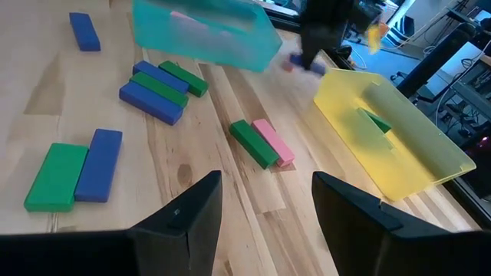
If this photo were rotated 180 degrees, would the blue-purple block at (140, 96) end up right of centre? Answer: yes
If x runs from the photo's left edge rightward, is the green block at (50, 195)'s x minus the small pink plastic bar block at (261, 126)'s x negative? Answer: yes
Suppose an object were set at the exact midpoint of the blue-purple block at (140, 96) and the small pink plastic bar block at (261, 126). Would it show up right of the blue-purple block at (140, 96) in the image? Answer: yes
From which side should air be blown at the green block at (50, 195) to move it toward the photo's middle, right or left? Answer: left
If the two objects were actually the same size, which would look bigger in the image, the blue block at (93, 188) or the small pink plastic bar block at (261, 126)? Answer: the blue block
